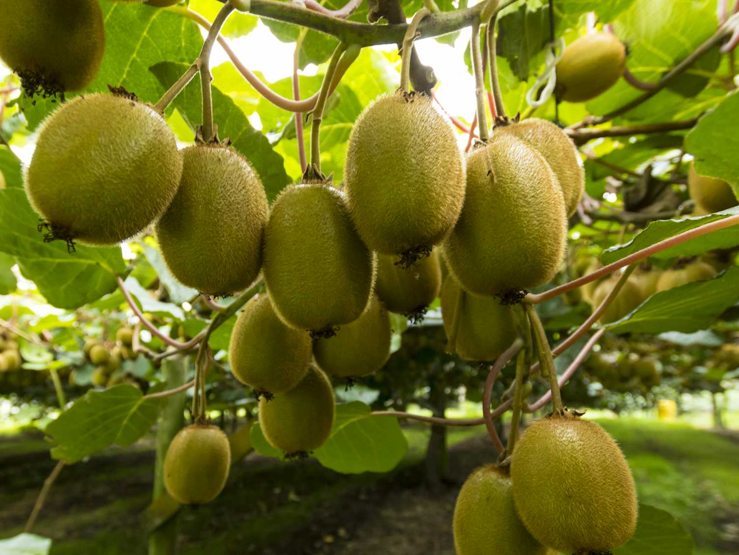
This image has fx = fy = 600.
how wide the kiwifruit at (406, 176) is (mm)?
Somewhere near 42mm.
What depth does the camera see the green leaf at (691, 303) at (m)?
Somewhere near 0.337m.
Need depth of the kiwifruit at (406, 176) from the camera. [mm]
Its depth is about 213mm.
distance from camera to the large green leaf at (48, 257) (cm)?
Its depth is about 38.2cm.
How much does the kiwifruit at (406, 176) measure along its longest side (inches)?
I'd say 2.4in.
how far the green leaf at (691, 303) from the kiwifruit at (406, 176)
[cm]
Approximately 21.7cm.
